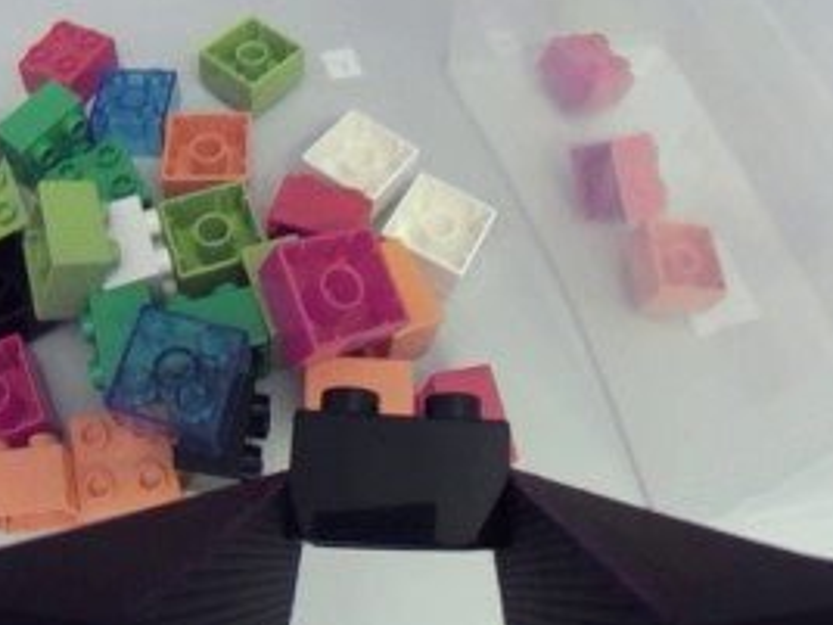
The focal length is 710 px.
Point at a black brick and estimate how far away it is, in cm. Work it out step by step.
Location: (408, 436)
Opposite edges: (291, 463), (509, 475)
Span in the image = √((509 - 291)² + (475 - 463)²) = 218 px
Actual span ≈ 3.0 cm
Distance = focal length · actual span / span in the image = 710 · 3.0 / 218 = 9.8 cm
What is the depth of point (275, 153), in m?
0.28
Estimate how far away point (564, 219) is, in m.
0.25
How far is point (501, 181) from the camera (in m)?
0.29
